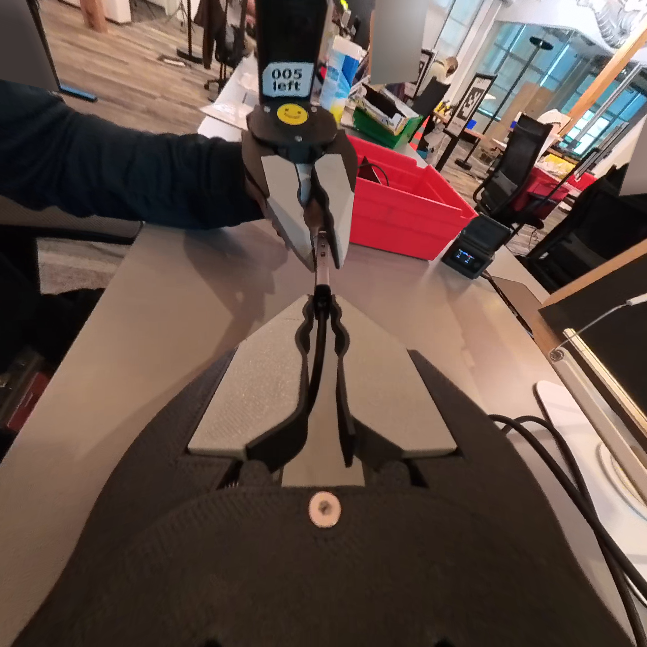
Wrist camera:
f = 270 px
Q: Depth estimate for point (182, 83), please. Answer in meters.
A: 3.099 meters
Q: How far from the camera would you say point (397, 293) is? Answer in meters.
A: 0.406 meters
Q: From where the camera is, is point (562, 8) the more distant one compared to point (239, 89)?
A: yes
